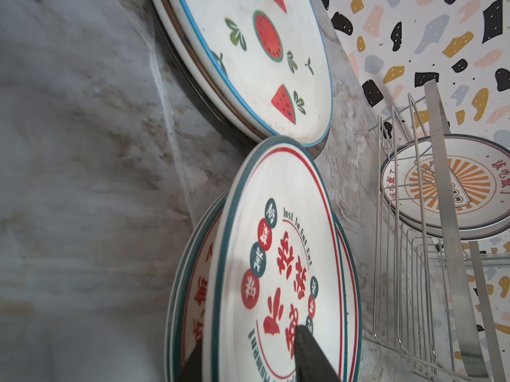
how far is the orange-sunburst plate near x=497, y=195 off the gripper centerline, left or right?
Right by 335 millimeters.
